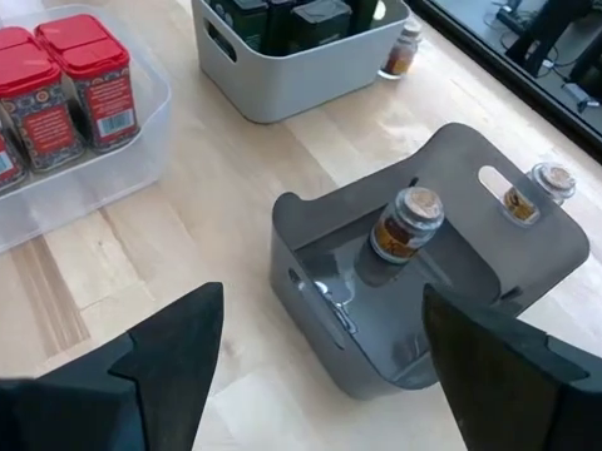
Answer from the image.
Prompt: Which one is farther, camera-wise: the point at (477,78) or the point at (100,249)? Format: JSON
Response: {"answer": "point at (477,78)"}

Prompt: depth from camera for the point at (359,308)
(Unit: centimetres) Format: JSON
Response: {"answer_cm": 31.4}

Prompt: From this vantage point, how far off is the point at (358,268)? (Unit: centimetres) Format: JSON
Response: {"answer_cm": 33.3}

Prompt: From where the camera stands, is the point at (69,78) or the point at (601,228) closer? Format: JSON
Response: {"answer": "point at (69,78)"}

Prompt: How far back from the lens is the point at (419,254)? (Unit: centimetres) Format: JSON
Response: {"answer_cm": 35.2}

